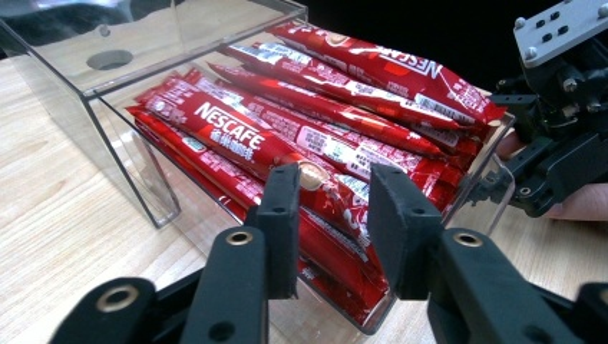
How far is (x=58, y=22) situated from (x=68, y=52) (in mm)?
24

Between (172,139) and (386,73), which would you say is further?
(386,73)

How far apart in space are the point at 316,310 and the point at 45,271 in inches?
7.20

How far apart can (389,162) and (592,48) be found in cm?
13.1

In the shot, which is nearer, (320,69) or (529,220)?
(320,69)

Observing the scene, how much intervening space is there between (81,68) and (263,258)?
12.31 inches

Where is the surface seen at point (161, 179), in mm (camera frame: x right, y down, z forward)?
(-80, 4, 174)

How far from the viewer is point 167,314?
0.206ft

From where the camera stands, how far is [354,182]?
135 mm

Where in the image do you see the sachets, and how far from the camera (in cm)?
[316,135], 15.1 cm

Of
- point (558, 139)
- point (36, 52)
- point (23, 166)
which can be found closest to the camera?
point (36, 52)

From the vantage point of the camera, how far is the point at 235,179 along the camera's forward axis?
0.130 meters

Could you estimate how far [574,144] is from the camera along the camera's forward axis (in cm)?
18.0

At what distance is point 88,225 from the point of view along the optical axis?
0.218 metres

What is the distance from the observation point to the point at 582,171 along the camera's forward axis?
0.182m

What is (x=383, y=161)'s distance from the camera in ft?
0.456

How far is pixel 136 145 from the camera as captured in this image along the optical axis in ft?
0.550

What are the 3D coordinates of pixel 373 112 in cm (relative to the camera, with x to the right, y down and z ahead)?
(3.5, -3.0, 15.6)
